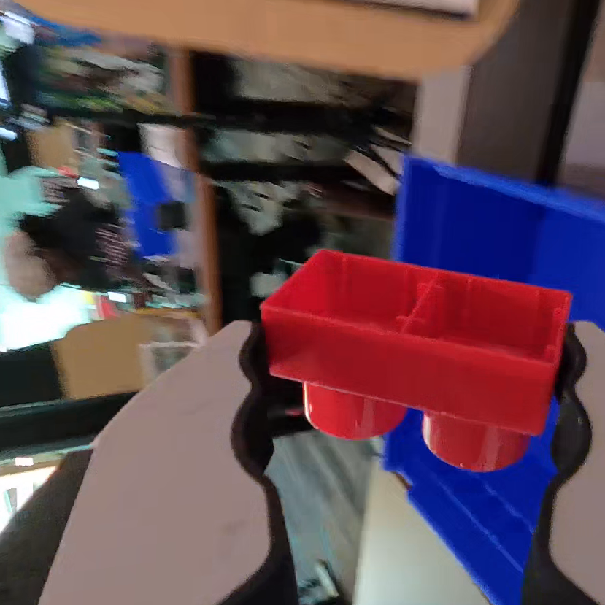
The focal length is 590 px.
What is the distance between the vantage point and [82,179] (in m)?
3.45

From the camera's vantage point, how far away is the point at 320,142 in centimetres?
233.7

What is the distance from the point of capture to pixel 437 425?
12.9cm

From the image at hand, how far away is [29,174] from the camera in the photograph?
4470 millimetres

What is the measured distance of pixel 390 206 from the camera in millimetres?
1977

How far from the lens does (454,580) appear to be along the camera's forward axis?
50.8 cm

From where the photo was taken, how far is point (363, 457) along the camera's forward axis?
260.6cm

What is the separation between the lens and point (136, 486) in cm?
8.5
